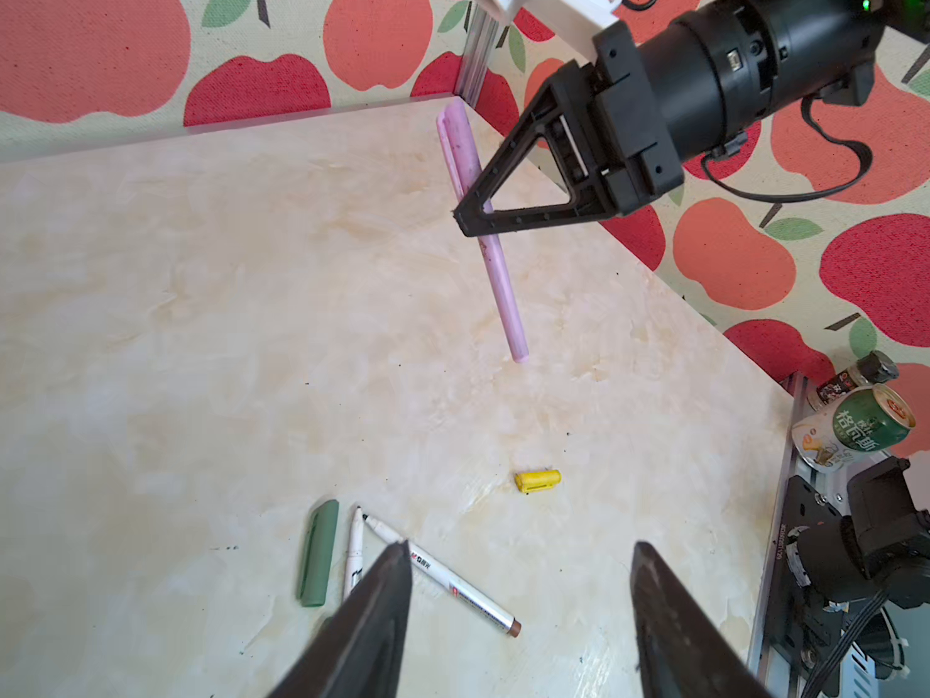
- Discarding the one that sits lower in the picture, which of the lilac cap seen at column 460, row 146 or the dark green cap seen at column 317, row 552 is kept?
[1] the lilac cap
[2] the dark green cap
- 1
- Suppose the picture is mirrored left-to-right. Is the lilac cap seen at column 460, row 146 then to the right or left of the dark green cap seen at column 317, row 552?
[1] left
[2] right
- 1
- If the arm must stay on the far side of the lilac cap seen at column 460, row 146 from the dark green cap seen at column 317, row 552, which side of the lilac cap seen at column 460, row 146 should it be on, left or right?
[1] right
[2] left
- 1
